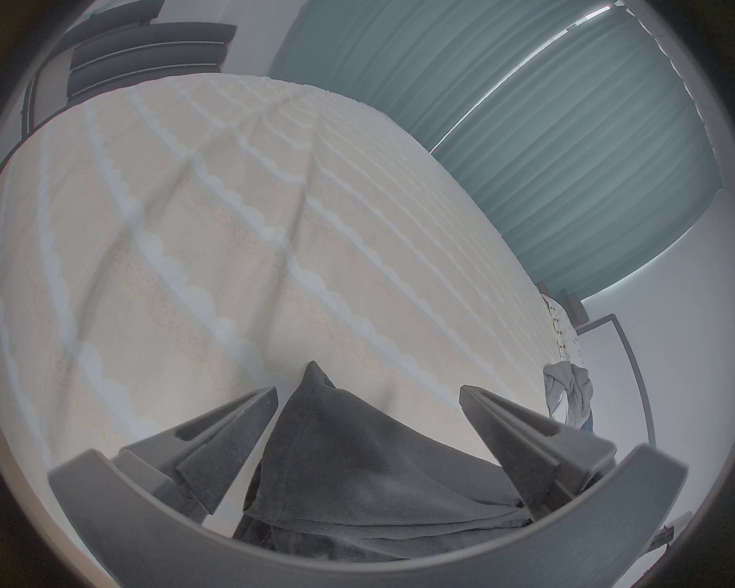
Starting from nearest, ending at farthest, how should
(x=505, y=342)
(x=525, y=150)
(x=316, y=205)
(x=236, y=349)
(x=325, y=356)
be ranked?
(x=236, y=349) → (x=325, y=356) → (x=316, y=205) → (x=505, y=342) → (x=525, y=150)

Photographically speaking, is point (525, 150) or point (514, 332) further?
point (525, 150)

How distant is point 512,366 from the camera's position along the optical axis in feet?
1.019

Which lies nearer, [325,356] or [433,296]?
[325,356]

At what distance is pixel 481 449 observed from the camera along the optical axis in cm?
17.9

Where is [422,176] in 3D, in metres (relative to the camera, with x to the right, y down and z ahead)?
(0.153, -0.326, 0.492)

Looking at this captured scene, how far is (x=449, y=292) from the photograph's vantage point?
27.9cm

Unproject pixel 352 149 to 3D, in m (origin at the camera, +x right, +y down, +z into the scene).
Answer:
(-0.027, -0.276, 0.326)

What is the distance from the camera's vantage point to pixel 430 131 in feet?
3.379

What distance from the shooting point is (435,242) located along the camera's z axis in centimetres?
32.6

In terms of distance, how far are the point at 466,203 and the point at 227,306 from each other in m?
0.846

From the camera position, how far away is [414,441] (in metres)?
0.133

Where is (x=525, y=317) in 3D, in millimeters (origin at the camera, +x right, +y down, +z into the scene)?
(492, 71, 513)

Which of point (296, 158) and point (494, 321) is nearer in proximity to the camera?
point (296, 158)

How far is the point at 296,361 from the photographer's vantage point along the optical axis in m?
0.124

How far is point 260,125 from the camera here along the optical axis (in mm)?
213

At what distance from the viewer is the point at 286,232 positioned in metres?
0.155

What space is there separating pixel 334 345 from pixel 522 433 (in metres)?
0.125

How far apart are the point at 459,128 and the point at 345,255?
4.565 feet

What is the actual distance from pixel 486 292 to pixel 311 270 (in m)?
0.361

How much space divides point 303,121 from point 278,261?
327 millimetres

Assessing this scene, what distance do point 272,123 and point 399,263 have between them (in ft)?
0.966

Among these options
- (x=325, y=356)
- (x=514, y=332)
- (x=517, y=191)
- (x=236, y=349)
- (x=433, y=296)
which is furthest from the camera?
(x=517, y=191)
